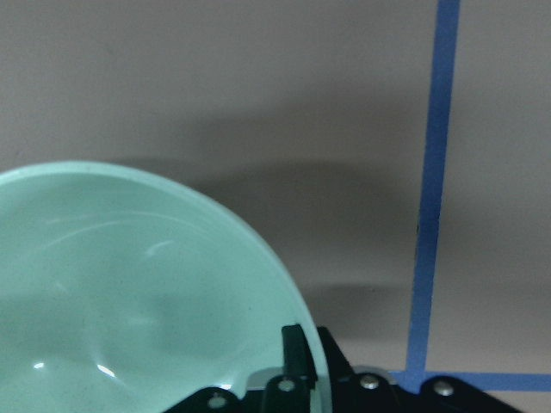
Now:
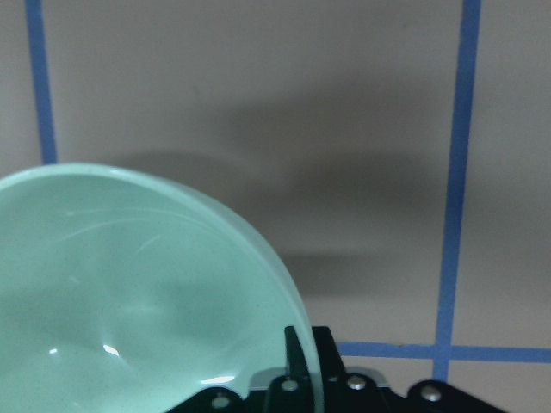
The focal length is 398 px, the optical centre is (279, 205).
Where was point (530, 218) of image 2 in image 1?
[525, 210]
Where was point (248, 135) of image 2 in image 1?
[168, 96]
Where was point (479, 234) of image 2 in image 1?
[463, 230]
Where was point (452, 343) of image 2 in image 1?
[426, 369]
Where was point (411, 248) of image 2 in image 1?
[377, 247]
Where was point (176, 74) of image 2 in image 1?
[73, 12]
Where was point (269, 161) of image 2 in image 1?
[195, 131]
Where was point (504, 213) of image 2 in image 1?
[493, 204]
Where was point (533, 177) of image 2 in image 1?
[528, 159]
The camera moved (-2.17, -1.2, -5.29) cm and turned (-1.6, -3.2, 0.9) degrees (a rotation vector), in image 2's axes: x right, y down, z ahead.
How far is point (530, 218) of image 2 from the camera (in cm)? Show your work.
Match in image 1: (525, 210)
Lens distortion: small
Corrected for the turn = (525, 210) rotated by (1.6, 3.2, -0.9) degrees = (557, 195)
Parallax in x = 557 - 530 = 27 px
Pixels from centre = 557 - 279 = 278 px
Depth = (focal length × move right - pixels from centre × move ahead) / parallax = (398 × (-2.17) - 278 × (-5.29)) / 27 = (-863.66 - (-1470.62)) / 27 = 606.96 / 27 = 22.5 cm
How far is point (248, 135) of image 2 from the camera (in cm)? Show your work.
Match in image 1: (168, 96)
Lens distortion: small
Corrected for the turn = (168, 96) rotated by (1.6, 3.2, -0.9) degrees = (189, 87)
Parallax in x = 189 - 248 = -59 px
Pixels from centre = 189 - 279 = -90 px
Depth = (focal length × move right - pixels from centre × move ahead) / parallax = (398 × (-2.17) - (-90) × (-5.29)) / (-59) = (-863.66 - 476.1) / (-59) = -1339.76 / (-59) = 22.7 cm
